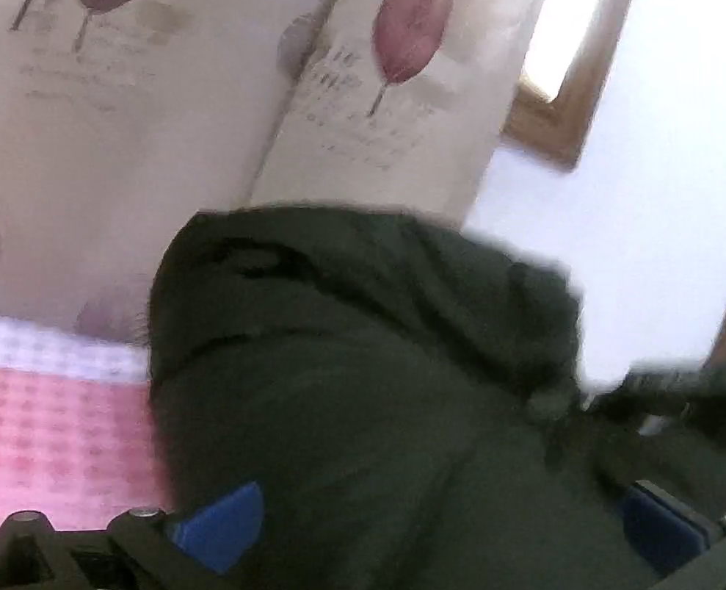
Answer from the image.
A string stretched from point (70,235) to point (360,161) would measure 27.6 centimeters.
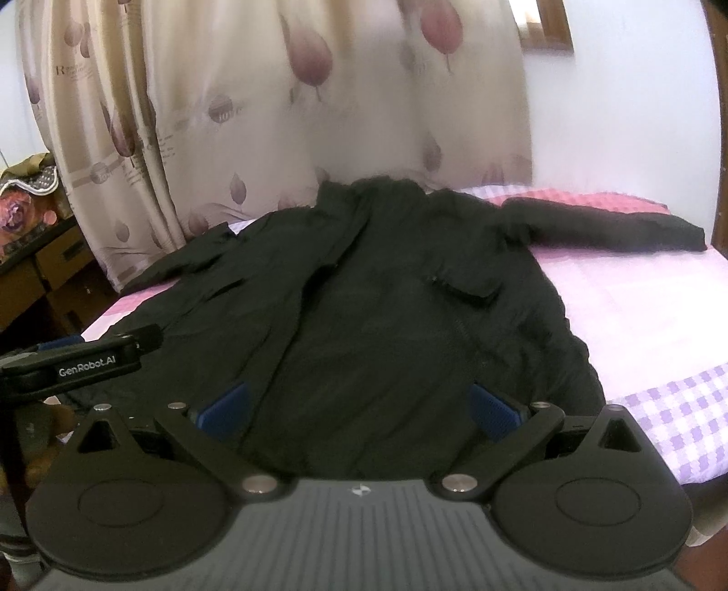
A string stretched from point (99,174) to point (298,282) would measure 96.0 centimeters.
